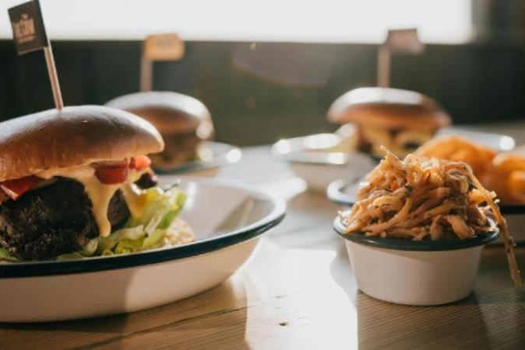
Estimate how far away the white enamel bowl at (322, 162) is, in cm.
67.1
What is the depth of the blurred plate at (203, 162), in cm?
71.5
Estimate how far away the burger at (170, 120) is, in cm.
83.5
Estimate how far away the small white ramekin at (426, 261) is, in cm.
40.5
